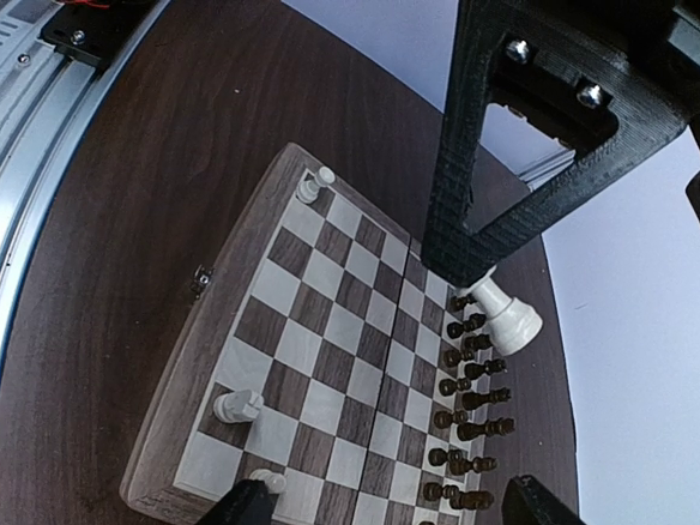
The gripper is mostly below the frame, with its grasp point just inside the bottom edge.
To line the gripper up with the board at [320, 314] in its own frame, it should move 4 cm left and 5 cm down.
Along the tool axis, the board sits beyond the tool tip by 19 cm.
